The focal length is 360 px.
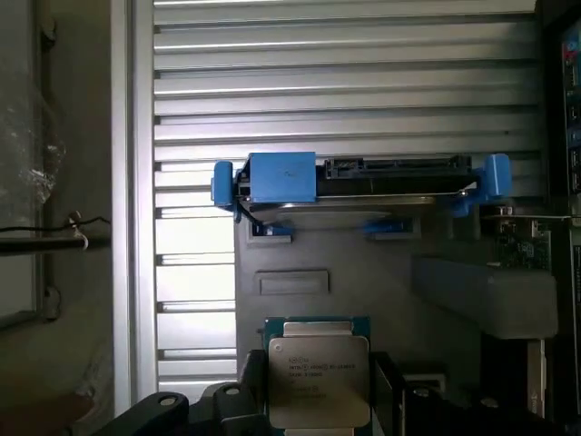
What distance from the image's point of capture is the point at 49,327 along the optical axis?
106.7 centimetres

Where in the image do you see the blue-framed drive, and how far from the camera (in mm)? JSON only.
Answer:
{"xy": [389, 173], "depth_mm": 141}

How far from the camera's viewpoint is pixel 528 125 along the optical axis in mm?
292

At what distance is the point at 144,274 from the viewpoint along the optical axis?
0.952ft

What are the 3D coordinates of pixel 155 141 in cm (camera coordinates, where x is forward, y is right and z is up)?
(29.6, -11.2, 6.7)

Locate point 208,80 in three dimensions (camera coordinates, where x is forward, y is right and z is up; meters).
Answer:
(0.298, -0.068, 0.119)

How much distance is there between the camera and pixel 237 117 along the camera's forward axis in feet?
0.980

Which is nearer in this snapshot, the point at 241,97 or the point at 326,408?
the point at 326,408

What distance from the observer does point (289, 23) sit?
0.301 metres

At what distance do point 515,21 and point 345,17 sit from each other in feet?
0.465

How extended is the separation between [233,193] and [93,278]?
1.107 m

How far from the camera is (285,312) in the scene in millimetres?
274

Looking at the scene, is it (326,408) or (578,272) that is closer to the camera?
(326,408)

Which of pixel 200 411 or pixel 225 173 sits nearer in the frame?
pixel 200 411

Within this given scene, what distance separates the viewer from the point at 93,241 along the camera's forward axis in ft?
1.564

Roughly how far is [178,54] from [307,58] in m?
0.109

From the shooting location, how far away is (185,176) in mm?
295

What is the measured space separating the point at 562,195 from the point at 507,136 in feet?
0.205
